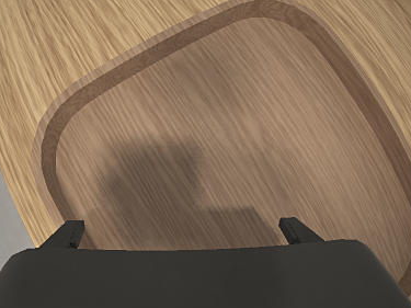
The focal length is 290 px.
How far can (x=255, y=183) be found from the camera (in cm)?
20.4

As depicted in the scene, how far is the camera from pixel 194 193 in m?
0.199

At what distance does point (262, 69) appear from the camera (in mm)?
222

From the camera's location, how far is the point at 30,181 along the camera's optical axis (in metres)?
0.192

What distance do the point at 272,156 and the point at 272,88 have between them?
0.054 meters

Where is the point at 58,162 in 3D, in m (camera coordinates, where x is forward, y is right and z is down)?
(0.194, -0.110, 0.006)

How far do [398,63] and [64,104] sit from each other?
315 mm

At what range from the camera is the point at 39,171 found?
168 mm

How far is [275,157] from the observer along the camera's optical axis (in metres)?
0.209

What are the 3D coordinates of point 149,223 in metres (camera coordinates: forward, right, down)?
(0.192, -0.038, 0.048)

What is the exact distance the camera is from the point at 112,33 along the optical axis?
0.222 metres

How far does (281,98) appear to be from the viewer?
0.718 ft

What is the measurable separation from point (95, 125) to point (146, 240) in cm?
9.4

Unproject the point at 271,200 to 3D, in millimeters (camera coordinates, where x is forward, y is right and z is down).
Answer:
(203, 48, 33)

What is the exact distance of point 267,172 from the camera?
8.12 inches
